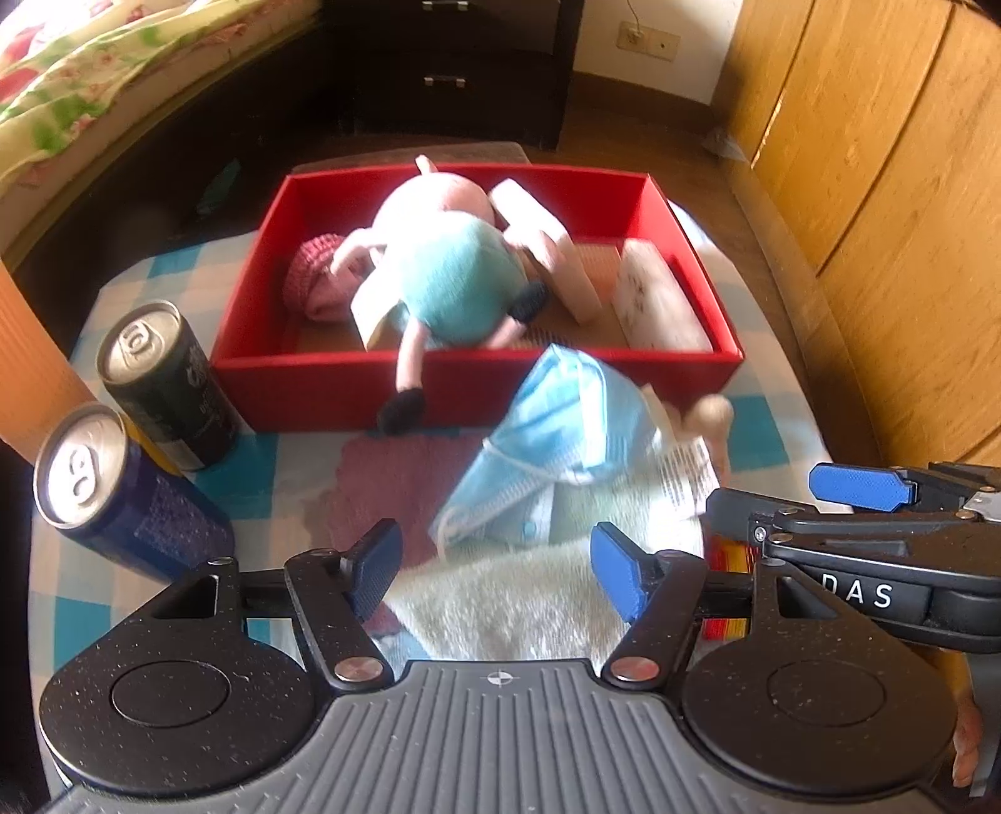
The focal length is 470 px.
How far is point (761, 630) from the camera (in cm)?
6.4
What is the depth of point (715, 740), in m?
0.043
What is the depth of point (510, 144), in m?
0.473
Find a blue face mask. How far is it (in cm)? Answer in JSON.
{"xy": [579, 422], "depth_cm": 19.4}
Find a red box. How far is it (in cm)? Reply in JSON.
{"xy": [283, 388], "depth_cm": 21.4}
